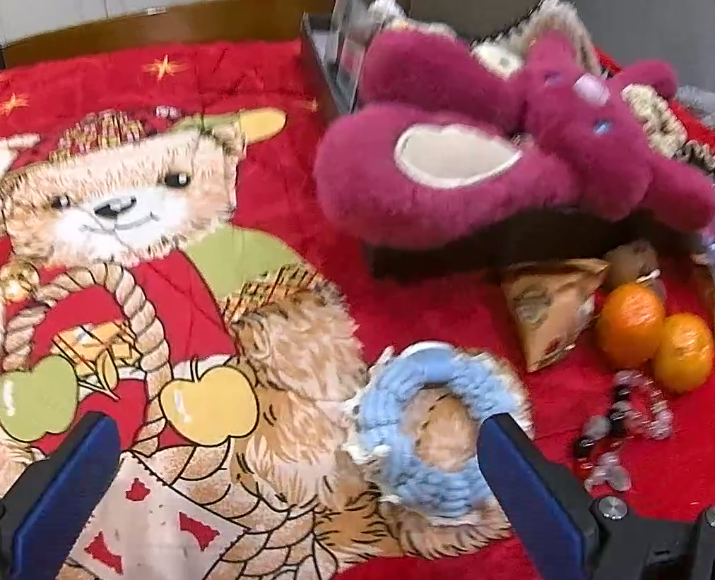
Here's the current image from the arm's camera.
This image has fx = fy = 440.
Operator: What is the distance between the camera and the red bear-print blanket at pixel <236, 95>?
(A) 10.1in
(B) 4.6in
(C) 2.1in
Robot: (A)
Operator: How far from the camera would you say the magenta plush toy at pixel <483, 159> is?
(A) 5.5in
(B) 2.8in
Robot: (A)
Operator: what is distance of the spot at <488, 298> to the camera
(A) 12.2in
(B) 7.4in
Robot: (B)
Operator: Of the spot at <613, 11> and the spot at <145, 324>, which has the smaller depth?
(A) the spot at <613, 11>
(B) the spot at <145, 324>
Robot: (B)
